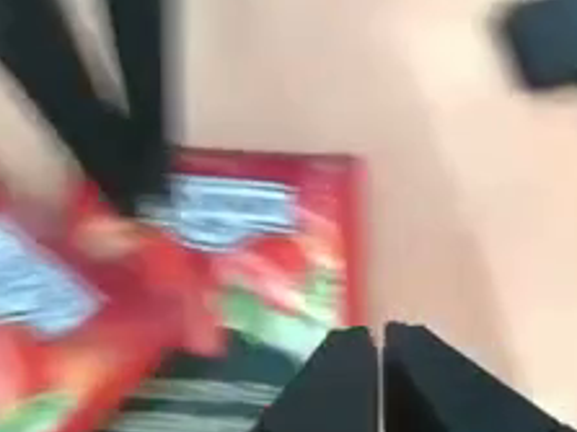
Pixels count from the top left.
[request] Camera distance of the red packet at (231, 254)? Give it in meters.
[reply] 0.177 meters
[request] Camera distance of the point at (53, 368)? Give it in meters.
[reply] 0.163 meters
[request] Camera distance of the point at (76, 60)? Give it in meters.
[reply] 0.128 meters
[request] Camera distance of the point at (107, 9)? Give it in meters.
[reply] 0.126 meters
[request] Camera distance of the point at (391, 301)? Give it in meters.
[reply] 0.179 meters
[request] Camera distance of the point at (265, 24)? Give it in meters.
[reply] 0.215 meters
